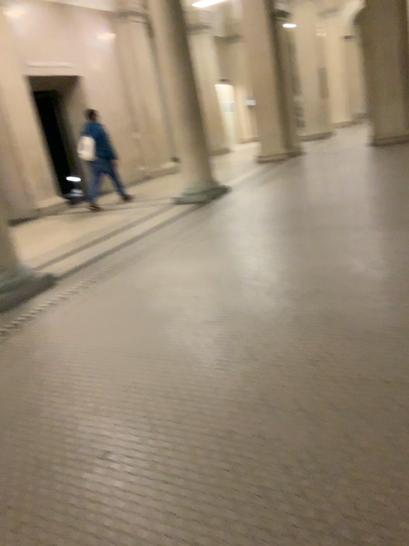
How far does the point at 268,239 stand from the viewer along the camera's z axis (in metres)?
4.32

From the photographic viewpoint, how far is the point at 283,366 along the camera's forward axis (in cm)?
222

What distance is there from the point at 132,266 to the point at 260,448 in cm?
279

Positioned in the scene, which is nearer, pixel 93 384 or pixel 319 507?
pixel 319 507

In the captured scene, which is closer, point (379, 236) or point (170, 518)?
point (170, 518)

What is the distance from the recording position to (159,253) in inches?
178

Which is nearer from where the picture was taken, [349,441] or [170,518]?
[170,518]

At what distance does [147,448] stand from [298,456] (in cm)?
61

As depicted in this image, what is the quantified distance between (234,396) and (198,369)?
0.34 m

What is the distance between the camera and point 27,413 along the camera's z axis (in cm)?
225

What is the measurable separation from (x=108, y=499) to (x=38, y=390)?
1005 mm

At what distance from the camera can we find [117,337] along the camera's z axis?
114 inches

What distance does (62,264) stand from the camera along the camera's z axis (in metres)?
4.70

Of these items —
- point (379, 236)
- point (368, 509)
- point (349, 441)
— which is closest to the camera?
point (368, 509)

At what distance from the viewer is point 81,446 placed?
6.35 ft

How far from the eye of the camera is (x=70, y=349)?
2838 millimetres

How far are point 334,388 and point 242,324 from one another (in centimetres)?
85

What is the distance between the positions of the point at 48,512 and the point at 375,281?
2260mm

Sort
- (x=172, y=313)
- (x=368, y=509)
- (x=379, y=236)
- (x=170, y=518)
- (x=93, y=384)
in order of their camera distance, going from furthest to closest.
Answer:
(x=379, y=236) → (x=172, y=313) → (x=93, y=384) → (x=170, y=518) → (x=368, y=509)

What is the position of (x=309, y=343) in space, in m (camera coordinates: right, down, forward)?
(0.55, 0.40, 2.38)

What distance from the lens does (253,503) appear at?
4.92ft

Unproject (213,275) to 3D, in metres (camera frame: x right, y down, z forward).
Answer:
(0.08, 0.07, 3.66)

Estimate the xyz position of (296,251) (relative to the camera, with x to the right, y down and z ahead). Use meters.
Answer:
(0.78, -0.13, 3.83)
